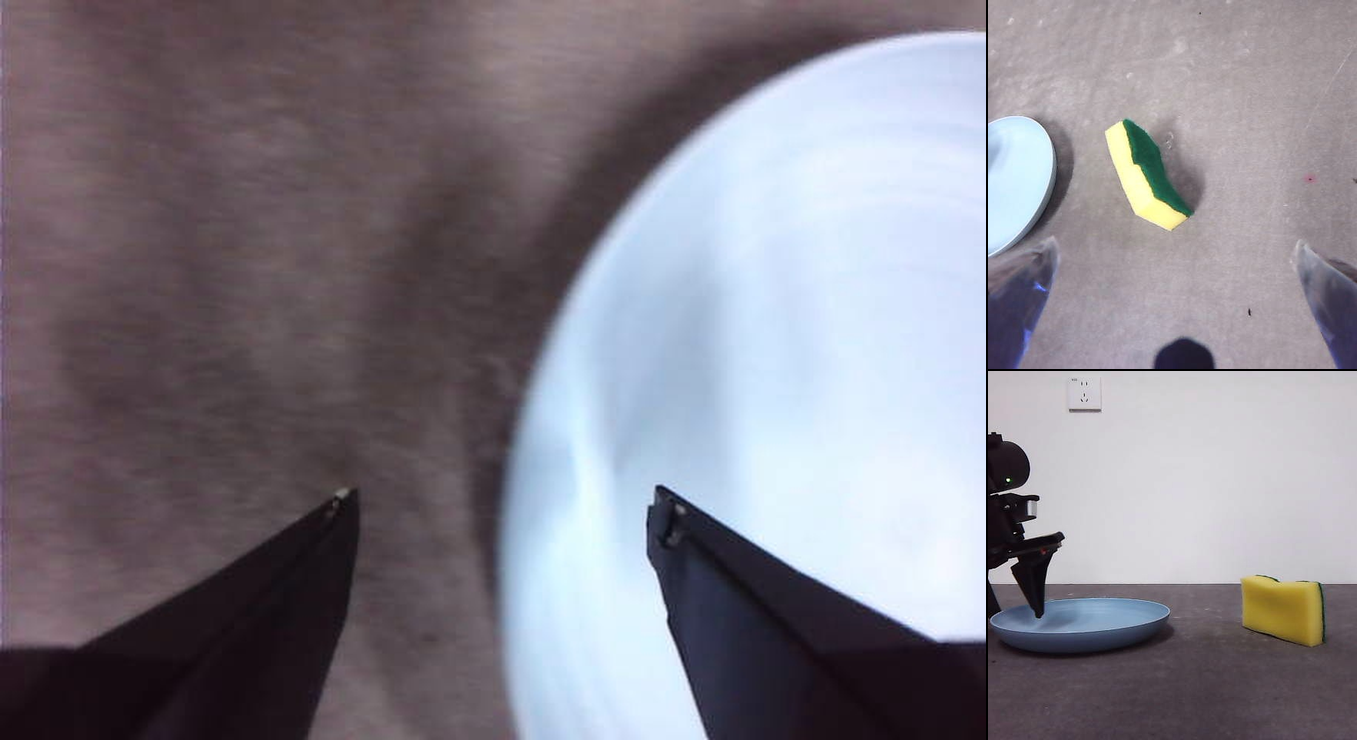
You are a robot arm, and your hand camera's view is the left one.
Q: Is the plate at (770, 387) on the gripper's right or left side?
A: right
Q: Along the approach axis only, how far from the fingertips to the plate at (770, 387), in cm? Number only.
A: 3.7
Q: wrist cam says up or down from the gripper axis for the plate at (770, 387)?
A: up
